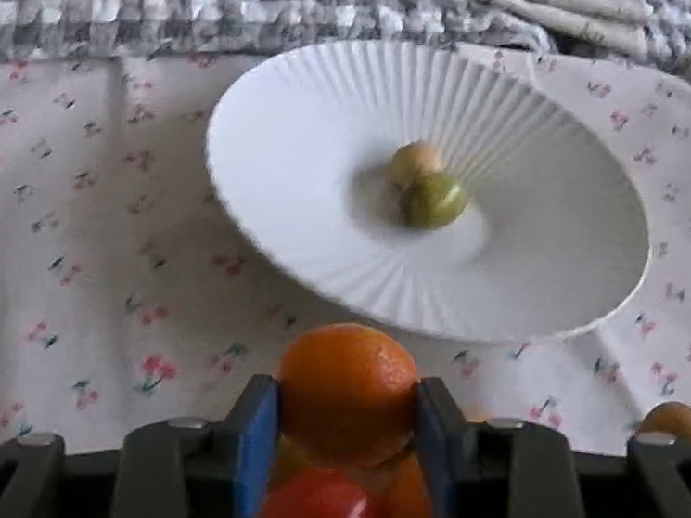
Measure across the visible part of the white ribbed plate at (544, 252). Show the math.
Physical size ≈ 20.8 cm
Edges: (218, 103), (639, 282)
Apparent size = sqrt((639 - 218)^2 + (282 - 103)^2) = 457 px
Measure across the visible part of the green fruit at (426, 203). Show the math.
Physical size ≈ 3.1 cm
Edges: (403, 215), (460, 187)
Apparent size = sqrt((460 - 403)^2 + (215 - 187)^2) = 64 px
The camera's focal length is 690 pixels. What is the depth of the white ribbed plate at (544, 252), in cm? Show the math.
Distance from the camera = focal length * physical size / apparent size = 690 * 20.8 / 457 = 31.4 cm
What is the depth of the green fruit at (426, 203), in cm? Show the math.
Distance from the camera = focal length * physical size / apparent size = 690 * 3.1 / 64 = 33.4 cm
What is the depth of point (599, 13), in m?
0.49
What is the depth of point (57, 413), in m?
0.23
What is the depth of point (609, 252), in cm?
30.7
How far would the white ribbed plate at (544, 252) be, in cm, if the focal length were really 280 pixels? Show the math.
Distance from the camera = focal length * physical size / apparent size = 280 * 20.8 / 457 = 12.7 cm
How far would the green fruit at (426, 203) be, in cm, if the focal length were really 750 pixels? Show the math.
Distance from the camera = focal length * physical size / apparent size = 750 * 3.1 / 64 = 36.3 cm
